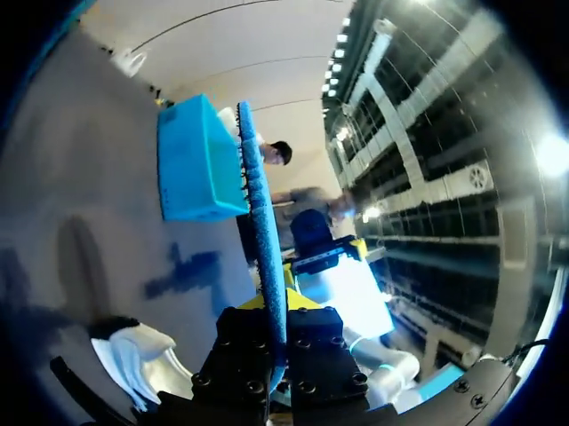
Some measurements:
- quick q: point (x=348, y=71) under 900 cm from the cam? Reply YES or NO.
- YES.
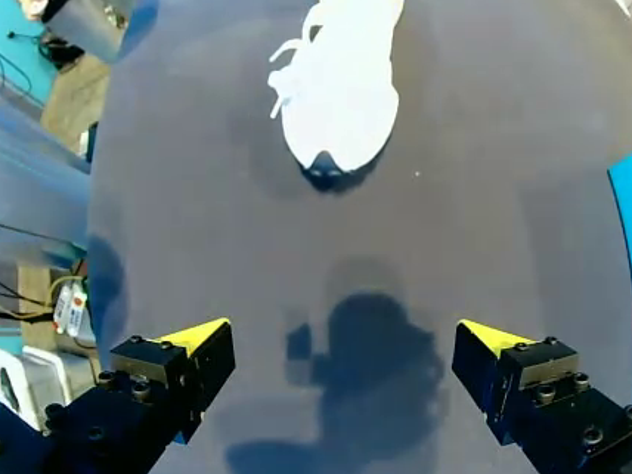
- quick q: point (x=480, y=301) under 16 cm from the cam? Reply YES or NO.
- NO.
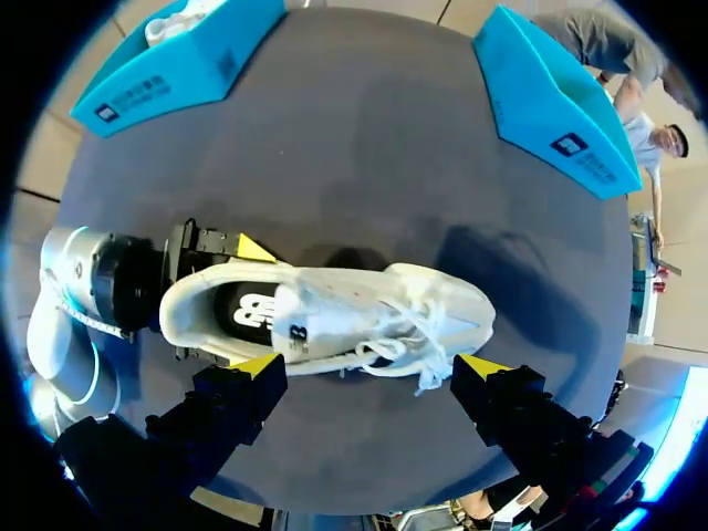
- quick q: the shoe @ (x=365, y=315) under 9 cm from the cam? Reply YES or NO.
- NO.
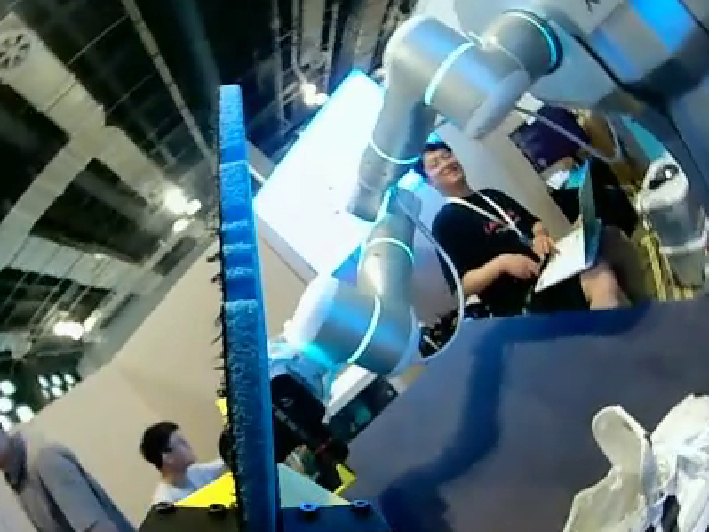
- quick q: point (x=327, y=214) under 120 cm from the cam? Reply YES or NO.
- NO.
